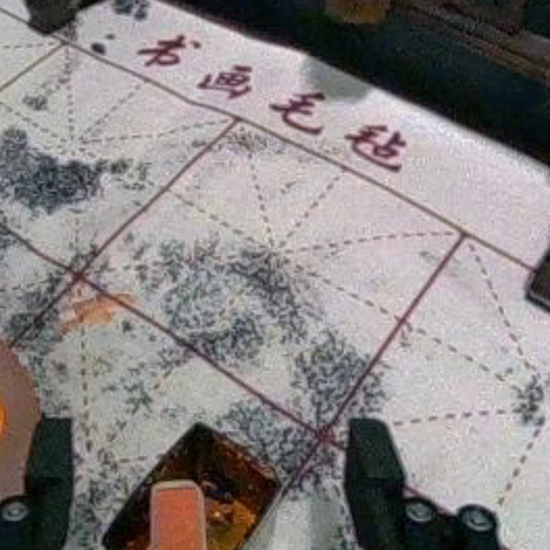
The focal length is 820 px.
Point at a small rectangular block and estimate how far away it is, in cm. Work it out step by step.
Position in the image: (178, 536)
Edge pixels: (148, 538), (207, 538)
Size in pixels = 207 − 148 = 59 px
Physical size ≈ 1.1 cm
Depth = focal length × physical size ÷ size in pixels = 820 × 1.1 ÷ 59 = 15.3 cm
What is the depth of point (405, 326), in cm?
26.9
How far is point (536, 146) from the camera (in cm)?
32.2
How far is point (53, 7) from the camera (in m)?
0.38
